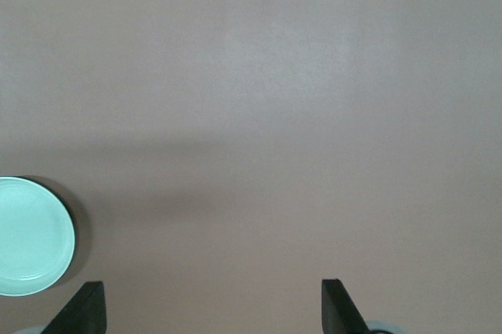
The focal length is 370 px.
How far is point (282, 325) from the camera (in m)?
0.642
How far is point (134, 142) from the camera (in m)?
0.587
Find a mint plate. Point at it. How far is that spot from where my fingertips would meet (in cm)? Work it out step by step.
Where the fingertips would meet: at (214, 284), depth ≈ 16.4 cm
Mint plate: at (10, 235), depth ≈ 59.6 cm
Ahead = object depth − fingertip depth = 59.6 − 16.4 = 43.2 cm
Right of the fingertips ≈ -36.1 cm
Down from the fingertips ≈ 7.9 cm
Straight-line distance = √(ahead² + right² + down²) = √(43.2² + (-36.1)² + 7.9²) = 56.8 cm
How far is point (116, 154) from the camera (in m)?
0.589
